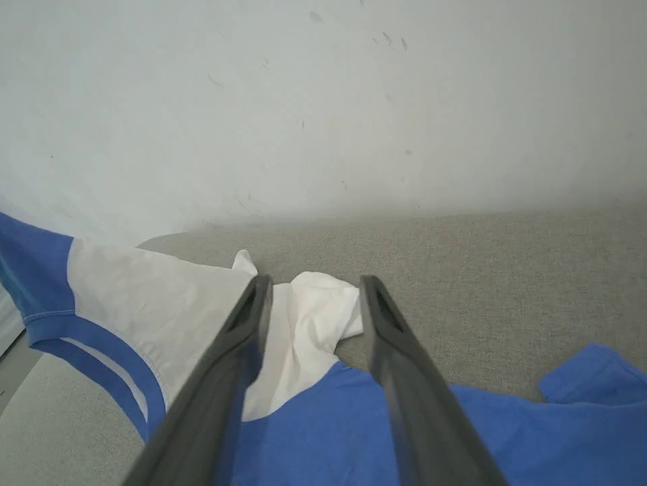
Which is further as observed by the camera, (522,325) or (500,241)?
(500,241)

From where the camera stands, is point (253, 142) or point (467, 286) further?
point (253, 142)

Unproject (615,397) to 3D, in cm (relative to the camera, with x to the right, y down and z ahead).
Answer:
(20.8, 11.0, 23.2)

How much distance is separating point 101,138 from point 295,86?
0.514m

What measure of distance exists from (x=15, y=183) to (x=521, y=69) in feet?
4.643

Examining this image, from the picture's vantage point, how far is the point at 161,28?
478 mm

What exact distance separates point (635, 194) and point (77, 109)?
98.7cm

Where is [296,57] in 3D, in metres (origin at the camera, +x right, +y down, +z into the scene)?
(-0.037, -0.252, 0.448)

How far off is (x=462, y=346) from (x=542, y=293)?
9.3 cm

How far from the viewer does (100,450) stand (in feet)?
1.214

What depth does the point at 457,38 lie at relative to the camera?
0.374m

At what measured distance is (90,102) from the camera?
644mm

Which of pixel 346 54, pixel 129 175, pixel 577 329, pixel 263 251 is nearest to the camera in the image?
pixel 577 329

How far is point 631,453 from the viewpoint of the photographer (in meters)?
0.207

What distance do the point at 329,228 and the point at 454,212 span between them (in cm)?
21.7

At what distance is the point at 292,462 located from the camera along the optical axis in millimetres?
281

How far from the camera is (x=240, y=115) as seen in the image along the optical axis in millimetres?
553

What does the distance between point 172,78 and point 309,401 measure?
535mm

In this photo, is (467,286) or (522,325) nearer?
(522,325)

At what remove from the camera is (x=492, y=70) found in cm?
38.7

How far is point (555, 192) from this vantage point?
1.559ft

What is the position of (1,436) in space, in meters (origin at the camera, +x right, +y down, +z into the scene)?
(-0.475, 0.285, 0.456)

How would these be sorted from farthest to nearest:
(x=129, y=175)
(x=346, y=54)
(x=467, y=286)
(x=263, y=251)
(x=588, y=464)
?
(x=129, y=175)
(x=263, y=251)
(x=346, y=54)
(x=467, y=286)
(x=588, y=464)
